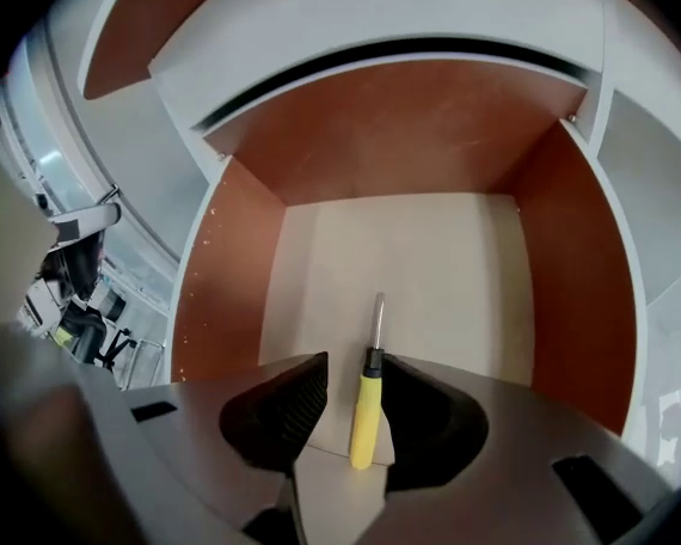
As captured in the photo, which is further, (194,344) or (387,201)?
(387,201)

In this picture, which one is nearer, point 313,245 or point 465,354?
point 465,354

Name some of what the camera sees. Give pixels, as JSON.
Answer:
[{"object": "drawer", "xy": [571, 265]}, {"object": "screwdriver", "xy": [364, 414]}]

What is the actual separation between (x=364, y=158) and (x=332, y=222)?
7.6cm

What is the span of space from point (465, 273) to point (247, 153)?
0.743 feet

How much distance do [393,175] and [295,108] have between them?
10.1cm

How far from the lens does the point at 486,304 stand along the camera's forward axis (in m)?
0.131

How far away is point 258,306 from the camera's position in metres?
0.186

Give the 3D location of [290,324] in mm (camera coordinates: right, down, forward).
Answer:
(-52, 54, 182)

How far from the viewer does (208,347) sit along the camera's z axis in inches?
5.15

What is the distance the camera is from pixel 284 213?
0.709 ft

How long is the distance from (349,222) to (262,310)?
0.134 meters

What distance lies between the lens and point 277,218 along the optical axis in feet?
0.676

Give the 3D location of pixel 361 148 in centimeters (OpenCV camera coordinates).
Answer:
(1.6, -10.1, 12.9)

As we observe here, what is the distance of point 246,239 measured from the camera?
168 millimetres

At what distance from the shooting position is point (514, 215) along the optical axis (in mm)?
135

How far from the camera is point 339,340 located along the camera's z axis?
0.537ft

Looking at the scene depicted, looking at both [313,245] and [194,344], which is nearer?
[194,344]
